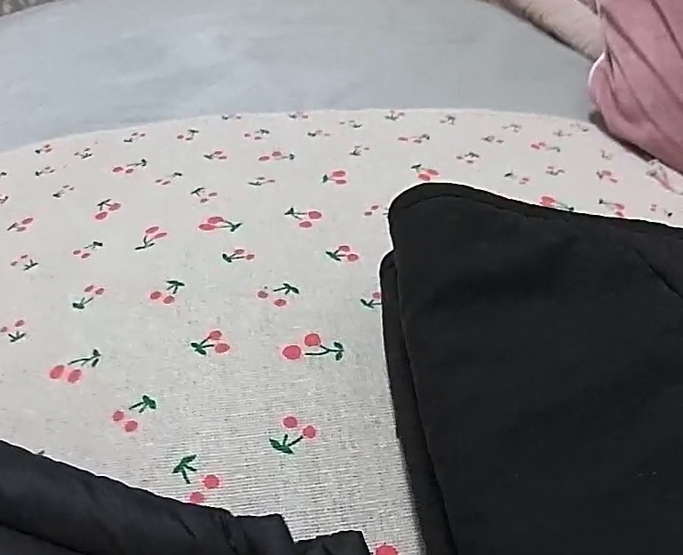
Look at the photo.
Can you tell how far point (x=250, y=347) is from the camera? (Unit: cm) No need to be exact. 18
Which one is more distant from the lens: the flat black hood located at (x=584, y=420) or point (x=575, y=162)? point (x=575, y=162)
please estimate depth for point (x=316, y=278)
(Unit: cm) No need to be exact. 21
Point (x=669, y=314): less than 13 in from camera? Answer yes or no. Yes
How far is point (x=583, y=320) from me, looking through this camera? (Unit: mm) 146
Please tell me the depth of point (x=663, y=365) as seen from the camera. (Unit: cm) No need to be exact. 13
